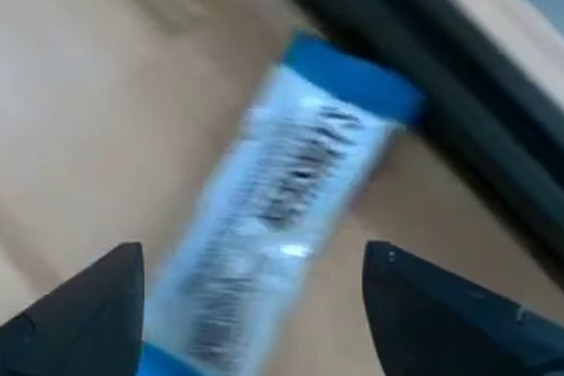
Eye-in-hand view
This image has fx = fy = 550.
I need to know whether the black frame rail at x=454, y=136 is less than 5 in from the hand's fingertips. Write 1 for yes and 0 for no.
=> 1
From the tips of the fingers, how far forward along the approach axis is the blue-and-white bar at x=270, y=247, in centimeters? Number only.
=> 0.9
